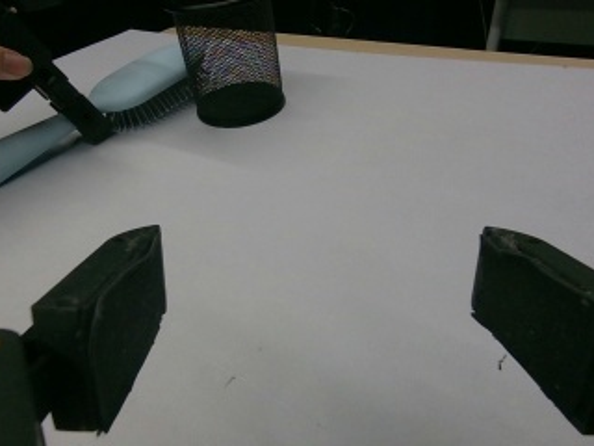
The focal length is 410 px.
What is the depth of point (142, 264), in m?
0.078
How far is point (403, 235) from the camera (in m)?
0.228
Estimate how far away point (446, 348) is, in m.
0.174
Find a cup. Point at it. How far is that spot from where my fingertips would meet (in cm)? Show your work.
Where the fingertips would meet: at (315, 245), depth: about 11.2 cm
Cup: at (225, 28), depth: about 29.6 cm
Ahead = object depth - fingertip depth = 29.6 - 11.2 = 18.4 cm
Right of the fingertips: about -5.1 cm
Down from the fingertips: about -14.9 cm
Total distance = sqrt(ahead^2 + right^2 + down^2) = sqrt(18.4^2 + (-5.1)^2 + (-14.9)^2) = 24.2 cm
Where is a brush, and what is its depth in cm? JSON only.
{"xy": [143, 91], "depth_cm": 35.0}
